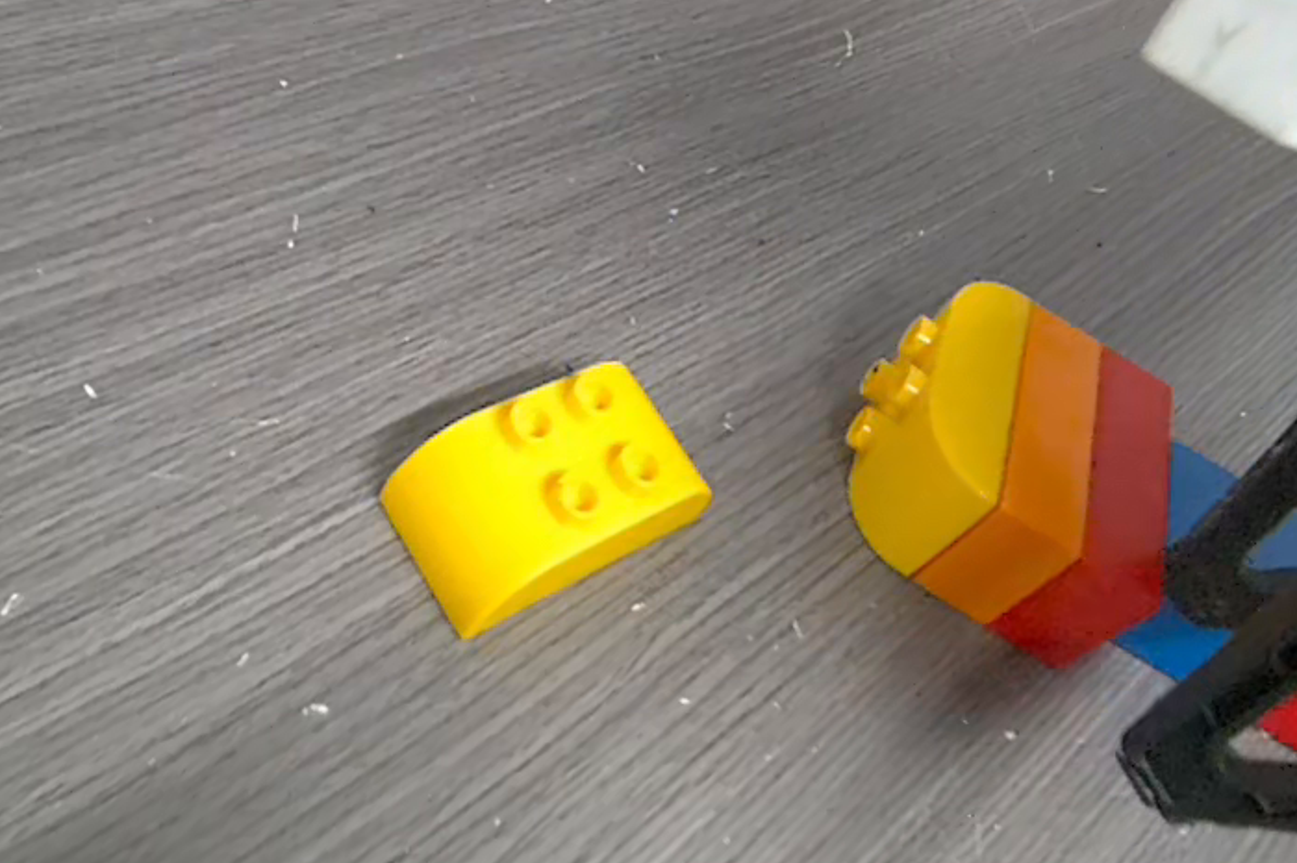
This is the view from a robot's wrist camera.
the yellow dome-shaped lego brick seen at 936,417 camera depth = 10 inches
